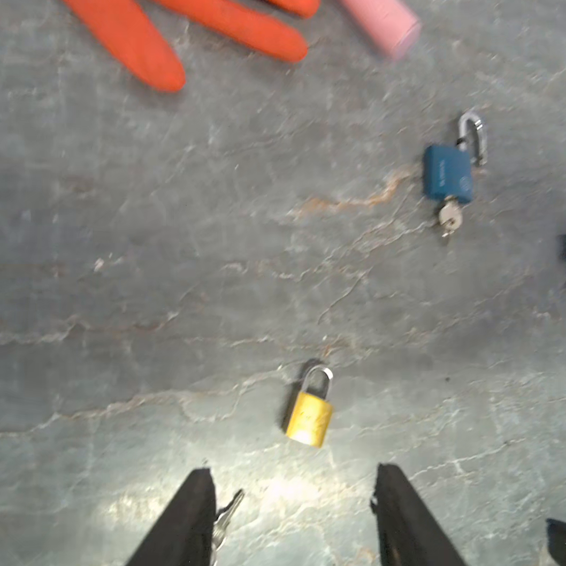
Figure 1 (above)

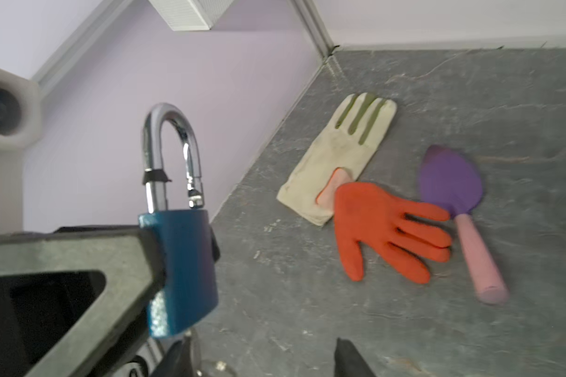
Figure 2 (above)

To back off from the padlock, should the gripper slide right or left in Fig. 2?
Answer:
right
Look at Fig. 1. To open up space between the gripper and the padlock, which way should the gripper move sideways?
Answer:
left
